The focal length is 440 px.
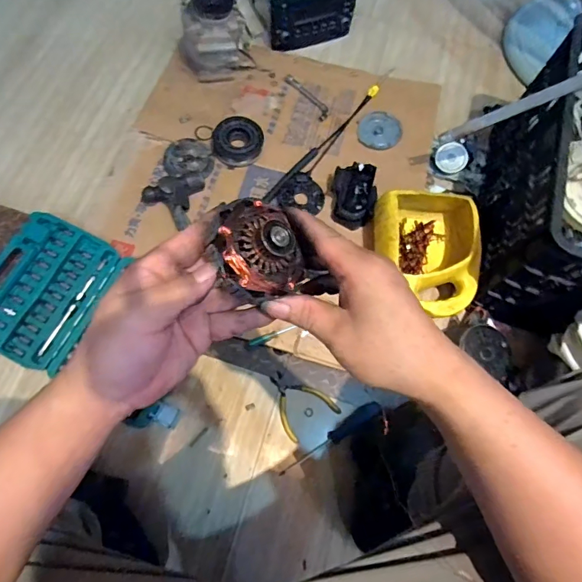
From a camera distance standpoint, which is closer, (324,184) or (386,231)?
(386,231)

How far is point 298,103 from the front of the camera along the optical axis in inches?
39.06

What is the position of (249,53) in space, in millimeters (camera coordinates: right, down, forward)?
(-100, -566, 1015)

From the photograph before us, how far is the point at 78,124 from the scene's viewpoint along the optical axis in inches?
37.26

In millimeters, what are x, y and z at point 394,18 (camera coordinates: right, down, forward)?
(275, -727, 1153)

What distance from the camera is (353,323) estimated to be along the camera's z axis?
278mm

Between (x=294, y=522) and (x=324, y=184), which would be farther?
(x=324, y=184)

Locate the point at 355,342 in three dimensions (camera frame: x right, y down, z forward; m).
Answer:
(0.040, 0.032, 0.276)

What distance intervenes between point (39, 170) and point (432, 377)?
92.9 centimetres

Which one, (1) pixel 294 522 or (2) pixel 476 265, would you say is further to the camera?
(2) pixel 476 265

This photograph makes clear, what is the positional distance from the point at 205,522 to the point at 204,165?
26.02 inches

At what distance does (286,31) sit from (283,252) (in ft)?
3.05

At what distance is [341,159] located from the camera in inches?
37.00

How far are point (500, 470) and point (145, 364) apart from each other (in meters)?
0.22

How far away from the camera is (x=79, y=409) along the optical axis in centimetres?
26.5

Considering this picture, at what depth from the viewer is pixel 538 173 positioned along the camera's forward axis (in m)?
0.73

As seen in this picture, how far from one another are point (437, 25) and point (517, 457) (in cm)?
121.8

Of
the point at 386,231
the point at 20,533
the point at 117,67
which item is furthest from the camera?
the point at 117,67

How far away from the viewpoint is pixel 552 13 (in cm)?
114.3

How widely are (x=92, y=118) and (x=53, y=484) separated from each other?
90.8cm

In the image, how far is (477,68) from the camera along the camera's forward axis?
3.668ft

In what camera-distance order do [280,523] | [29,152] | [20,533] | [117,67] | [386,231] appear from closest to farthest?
1. [20,533]
2. [280,523]
3. [386,231]
4. [29,152]
5. [117,67]

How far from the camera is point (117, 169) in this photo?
0.90 m
